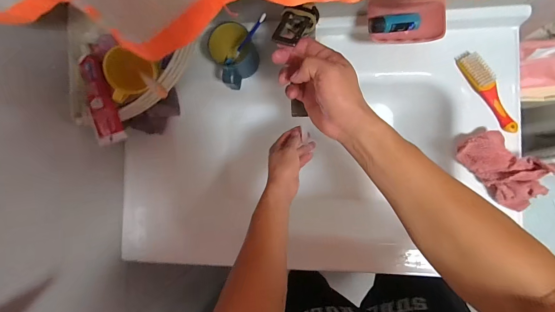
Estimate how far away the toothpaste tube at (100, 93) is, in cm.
48.8
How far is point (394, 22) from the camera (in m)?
0.468
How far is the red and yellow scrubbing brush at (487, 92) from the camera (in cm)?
52.5
